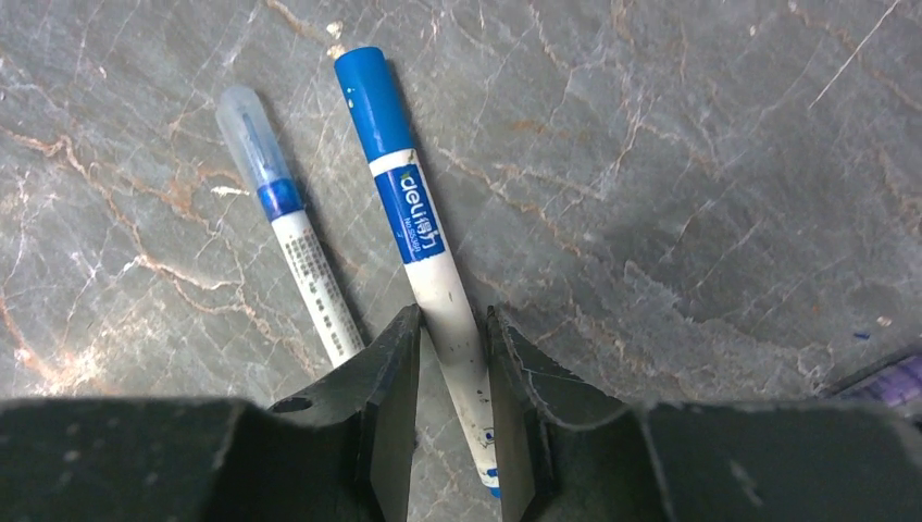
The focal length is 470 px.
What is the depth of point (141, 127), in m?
0.158
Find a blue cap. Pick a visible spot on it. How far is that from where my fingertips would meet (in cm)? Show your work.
Where the fingertips would meet: pixel (453, 315), depth ≈ 15.0 cm
Blue cap: pixel (363, 73), depth ≈ 13.3 cm
Forward = object depth − fingertip depth = 13.3 − 15.0 = -1.7 cm
Right of the fingertips ≈ -2.5 cm
Down from the fingertips ≈ -7.1 cm
Distance = √(forward² + right² + down²) = √((-1.7)² + (-2.5)² + (-7.1)²) = 7.7 cm
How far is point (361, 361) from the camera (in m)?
0.097
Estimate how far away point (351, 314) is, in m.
0.159
